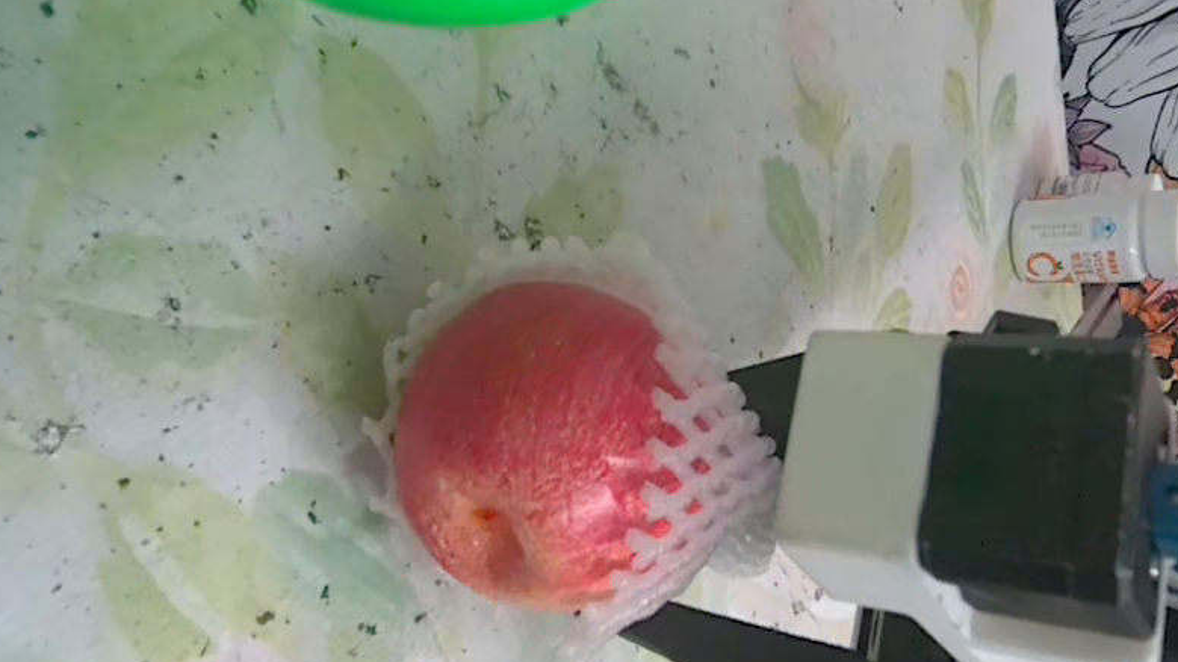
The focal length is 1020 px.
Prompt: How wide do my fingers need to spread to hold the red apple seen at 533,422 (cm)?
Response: 4.9

